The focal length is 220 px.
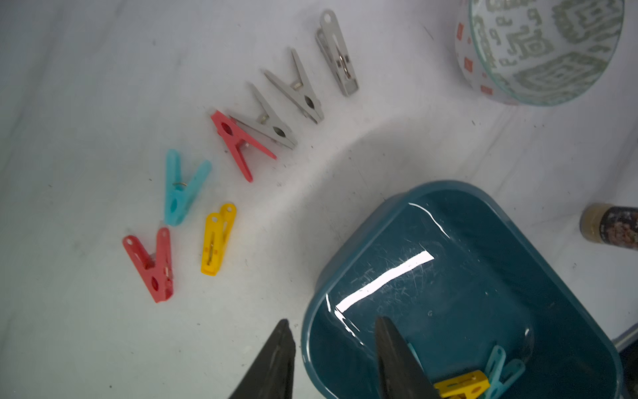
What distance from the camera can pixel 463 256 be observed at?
216mm

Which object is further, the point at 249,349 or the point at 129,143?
the point at 249,349

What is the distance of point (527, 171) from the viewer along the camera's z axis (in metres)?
0.217

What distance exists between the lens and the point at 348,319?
209 mm

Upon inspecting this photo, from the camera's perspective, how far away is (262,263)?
0.196 metres

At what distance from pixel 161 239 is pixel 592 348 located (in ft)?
1.138

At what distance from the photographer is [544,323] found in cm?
21.0

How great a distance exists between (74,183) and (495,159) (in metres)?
0.355

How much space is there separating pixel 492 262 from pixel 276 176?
0.208 metres

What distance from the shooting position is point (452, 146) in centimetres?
20.4

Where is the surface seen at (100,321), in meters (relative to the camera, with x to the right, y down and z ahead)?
(-0.189, 0.094, 0.184)

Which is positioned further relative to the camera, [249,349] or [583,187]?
[583,187]

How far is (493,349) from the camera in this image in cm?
23.1

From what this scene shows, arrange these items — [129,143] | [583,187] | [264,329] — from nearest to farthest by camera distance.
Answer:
[129,143] → [264,329] → [583,187]

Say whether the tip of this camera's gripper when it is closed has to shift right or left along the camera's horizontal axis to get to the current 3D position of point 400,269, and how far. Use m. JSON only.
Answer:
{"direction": "right", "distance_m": 0.066}

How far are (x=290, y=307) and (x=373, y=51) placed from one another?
0.220m

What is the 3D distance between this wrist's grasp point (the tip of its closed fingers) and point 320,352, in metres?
0.081

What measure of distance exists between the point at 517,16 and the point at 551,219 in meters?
0.180

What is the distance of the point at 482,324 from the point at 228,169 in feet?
0.922

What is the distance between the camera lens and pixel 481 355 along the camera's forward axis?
0.232 m

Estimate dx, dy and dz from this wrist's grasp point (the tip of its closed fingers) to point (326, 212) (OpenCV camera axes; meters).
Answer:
(-0.002, -0.040, 0.102)

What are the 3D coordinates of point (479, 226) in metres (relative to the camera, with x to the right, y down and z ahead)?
(0.119, 0.020, 0.178)

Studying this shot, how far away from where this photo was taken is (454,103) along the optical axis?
200mm

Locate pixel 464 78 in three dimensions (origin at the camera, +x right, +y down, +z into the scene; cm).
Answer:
(11.9, -10.0, 19.8)

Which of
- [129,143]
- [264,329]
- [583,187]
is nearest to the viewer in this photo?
[129,143]

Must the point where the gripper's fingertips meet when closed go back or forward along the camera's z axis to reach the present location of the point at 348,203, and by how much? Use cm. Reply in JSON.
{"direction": "forward", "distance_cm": 10.4}

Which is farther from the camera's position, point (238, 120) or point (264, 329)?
point (264, 329)
